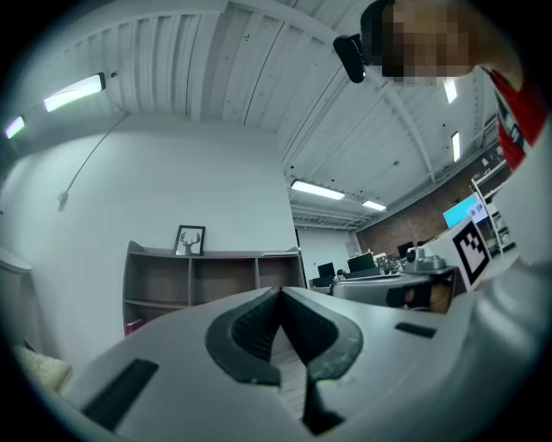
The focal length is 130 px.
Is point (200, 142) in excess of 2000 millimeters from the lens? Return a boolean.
false

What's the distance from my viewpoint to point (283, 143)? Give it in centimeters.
~174.3 centimeters

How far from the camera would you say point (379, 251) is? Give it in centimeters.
~408.9 centimeters

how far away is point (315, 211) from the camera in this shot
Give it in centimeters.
~349.5 centimeters

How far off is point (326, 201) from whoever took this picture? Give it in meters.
~3.231 meters

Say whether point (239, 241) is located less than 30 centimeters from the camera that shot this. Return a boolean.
false

